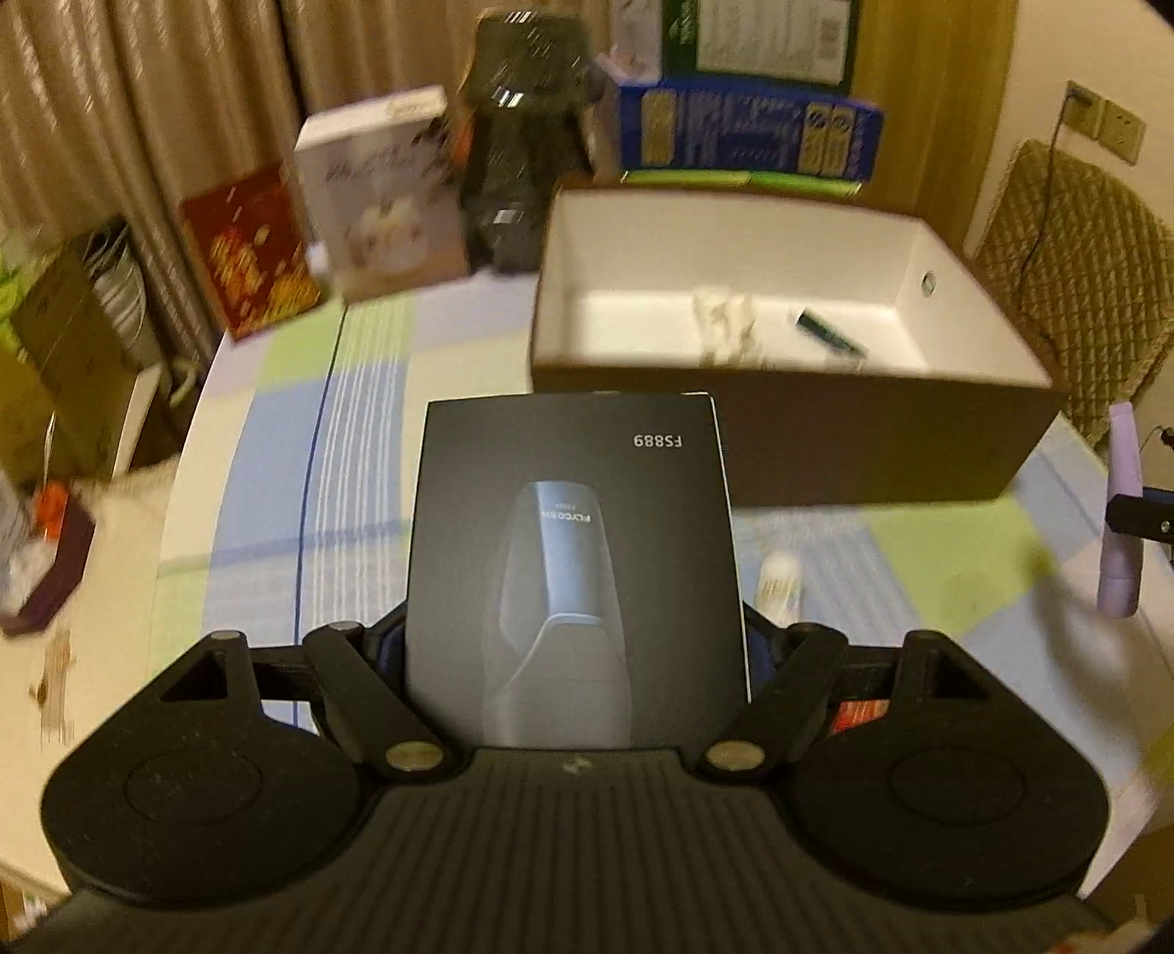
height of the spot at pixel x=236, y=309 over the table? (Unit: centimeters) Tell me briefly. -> It's 4.6 cm up.
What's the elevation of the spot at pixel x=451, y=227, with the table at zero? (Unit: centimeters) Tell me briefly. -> It's 6.4 cm up.
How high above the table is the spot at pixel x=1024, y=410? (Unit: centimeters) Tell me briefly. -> It's 10.0 cm up.
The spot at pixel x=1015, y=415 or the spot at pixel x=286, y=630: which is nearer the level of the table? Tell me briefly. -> It's the spot at pixel x=286, y=630.
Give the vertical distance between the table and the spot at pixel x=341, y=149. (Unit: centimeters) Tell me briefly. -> Its height is 16.7 cm.
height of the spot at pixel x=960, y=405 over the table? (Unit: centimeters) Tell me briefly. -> Its height is 10.0 cm.
